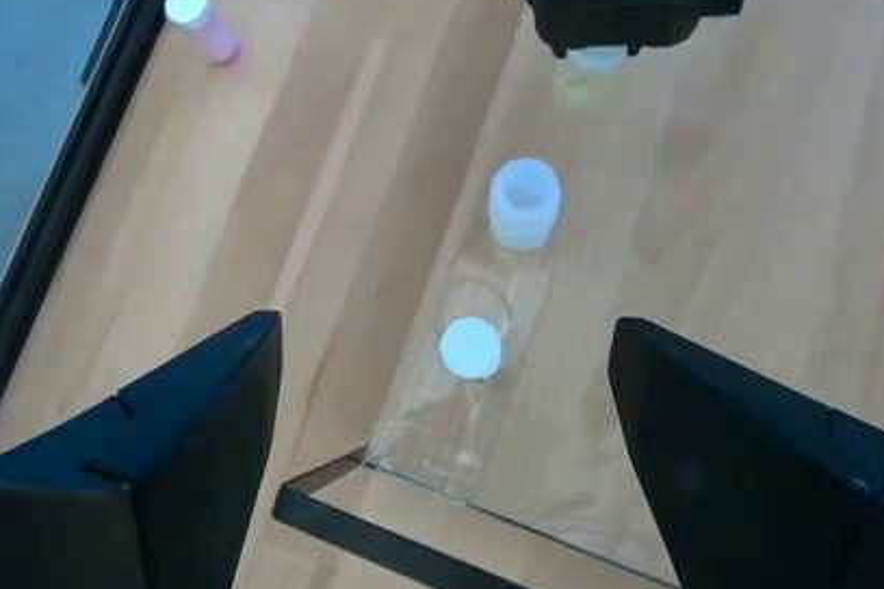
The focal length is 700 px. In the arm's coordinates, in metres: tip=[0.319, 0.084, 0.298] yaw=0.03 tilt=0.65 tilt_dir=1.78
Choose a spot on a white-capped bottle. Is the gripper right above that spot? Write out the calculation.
White-capped bottle: pixel (471, 351)
Where the gripper would land: (479, 410)
Error right in the image ≈ -0.001 m
Error up in the image ≈ 0.023 m
Image right, in the arm's axes = (cos(yaw), sin(yaw)) = (cos(0.03), sin(0.03)) = (1.000, 0.030)
Image up, in the arm's axes = (-sin(yaw), cos(yaw)) = (-0.030, 1.000)
Move = error right × image right + error up × image up = -0.001 × (1.000, 0.030) + 0.023 × (-0.030, 1.000) = (-0.002, 0.023) m
Goal = tip + move = (0.319, 0.084) + (-0.002, 0.023) = (0.317, 0.107) m
Distance to move = √((-0.002)² + 0.023²) = 0.023 m
Lined up (within 0.02 m)? 0.023 ≥ 0.02, so no
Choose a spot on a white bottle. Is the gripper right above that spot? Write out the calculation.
White bottle: pixel (523, 202)
Where the gripper would land: (479, 410)
Error right in the image ≈ 0.025 m
Error up in the image ≈ 0.089 m
Image right, in the arm's axes = (cos(yaw), sin(yaw)) = (cos(0.03), sin(0.03)) = (1.000, 0.030)
Image up, in the arm's axes = (-sin(yaw), cos(yaw)) = (-0.030, 1.000)
Move = error right × image right + error up × image up = 0.025 × (1.000, 0.030) + 0.089 × (-0.030, 1.000) = (0.022, 0.090) m
Goal = tip + move = (0.319, 0.084) + (0.022, 0.090) = (0.341, 0.174) m
Distance to move = √(0.022² + 0.090²) = 0.093 m
Lined up (within 0.02 m)? 0.093 ≥ 0.02, so no
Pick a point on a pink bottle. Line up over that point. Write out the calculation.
Pink bottle: pixel (202, 24)
Where the gripper would land: (479, 410)
Error right in the image ≈ -0.159 m
Error up in the image ≈ 0.231 m
Image right, in the arm's axes = (cos(yaw), sin(yaw)) = (cos(0.03), sin(0.03)) = (1.000, 0.030)
Image up, in the arm's axes = (-sin(yaw), cos(yaw)) = (-0.030, 1.000)
Move = error right × image right + error up × image up = -0.159 × (1.000, 0.030) + 0.231 × (-0.030, 1.000) = (-0.166, 0.226) m
Goal = tip + move = (0.319, 0.084) + (-0.166, 0.226) = (0.153, 0.310) m
Distance to move = √((-0.166)² + 0.226²) = 0.280 m
Lined up already (within 0.02 m)? 0.280 ≥ 0.02, so no
